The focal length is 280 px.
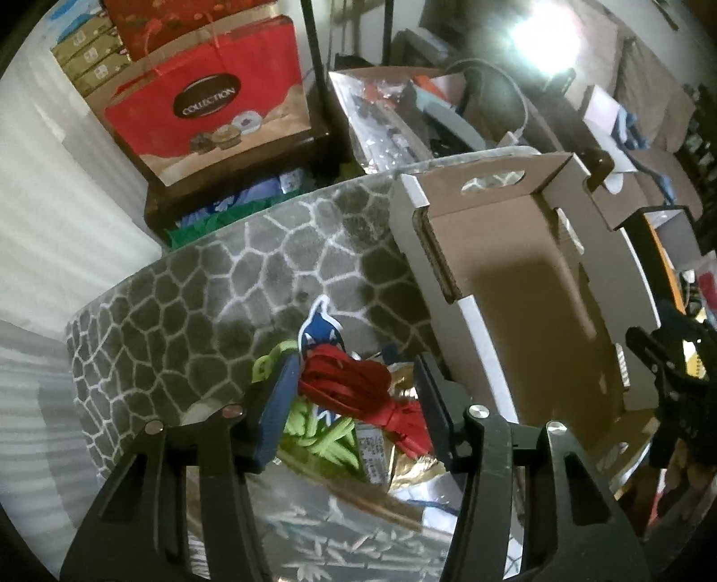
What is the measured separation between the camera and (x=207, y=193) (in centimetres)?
48.2

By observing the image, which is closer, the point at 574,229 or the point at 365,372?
the point at 365,372

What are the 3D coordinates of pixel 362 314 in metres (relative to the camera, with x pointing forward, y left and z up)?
(0.189, -0.004, -0.017)

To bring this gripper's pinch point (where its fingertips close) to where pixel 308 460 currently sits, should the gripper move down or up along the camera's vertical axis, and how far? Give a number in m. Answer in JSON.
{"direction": "down", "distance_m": 0.049}

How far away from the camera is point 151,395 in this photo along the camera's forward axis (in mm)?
170

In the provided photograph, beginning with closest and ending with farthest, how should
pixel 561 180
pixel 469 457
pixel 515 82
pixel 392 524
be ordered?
pixel 469 457
pixel 392 524
pixel 561 180
pixel 515 82

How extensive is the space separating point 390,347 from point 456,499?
12.8 cm

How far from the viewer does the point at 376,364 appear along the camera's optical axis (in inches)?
5.36

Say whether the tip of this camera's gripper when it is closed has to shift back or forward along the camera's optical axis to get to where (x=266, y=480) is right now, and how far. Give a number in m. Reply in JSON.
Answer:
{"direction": "back", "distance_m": 0.041}

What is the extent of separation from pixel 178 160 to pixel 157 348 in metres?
0.401

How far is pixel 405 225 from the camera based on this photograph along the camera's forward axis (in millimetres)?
168

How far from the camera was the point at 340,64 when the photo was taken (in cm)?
61.0

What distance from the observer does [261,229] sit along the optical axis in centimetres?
20.7

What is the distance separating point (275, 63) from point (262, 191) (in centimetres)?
30.7

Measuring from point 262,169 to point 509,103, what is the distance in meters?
0.529

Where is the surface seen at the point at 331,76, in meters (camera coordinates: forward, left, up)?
(0.434, 0.049, 0.427)

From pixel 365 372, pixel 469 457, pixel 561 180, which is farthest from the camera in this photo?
pixel 561 180

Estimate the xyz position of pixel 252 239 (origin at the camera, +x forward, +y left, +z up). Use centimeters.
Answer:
(20.4, 8.0, 3.9)

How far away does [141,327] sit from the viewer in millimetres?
185

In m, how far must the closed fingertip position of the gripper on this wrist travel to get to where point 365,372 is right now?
0.008

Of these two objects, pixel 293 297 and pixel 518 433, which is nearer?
pixel 518 433

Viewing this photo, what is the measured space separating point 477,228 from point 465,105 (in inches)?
18.43

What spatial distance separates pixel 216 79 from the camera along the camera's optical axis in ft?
0.952

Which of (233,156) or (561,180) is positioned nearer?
(561,180)

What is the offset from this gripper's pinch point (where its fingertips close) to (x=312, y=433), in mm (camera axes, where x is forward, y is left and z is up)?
(7, 24, -44)

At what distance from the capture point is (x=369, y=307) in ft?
0.625

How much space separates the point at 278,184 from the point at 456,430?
64.2 cm
